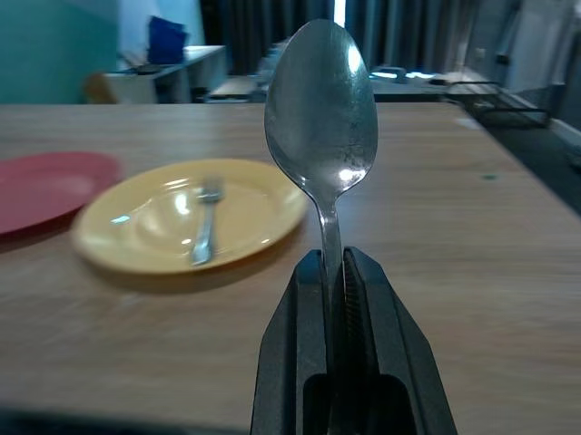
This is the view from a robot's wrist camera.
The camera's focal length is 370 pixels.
The distance between the lens and the spoon at x=320, y=122 is 0.133 meters.
From where the picture was taken, the spot at pixel x=79, y=251 is about 0.279 meters away.
Taking the spot at pixel x=47, y=333 as the reference, the spot at pixel x=143, y=265 is farther away by 0.035 meters.
Taking depth into account, the spot at pixel x=259, y=227 and the spoon at x=320, y=122 are 0.162 meters apart.
The vector from the spot at pixel x=143, y=265 to the spot at pixel x=290, y=61 has a length of 0.177 meters.
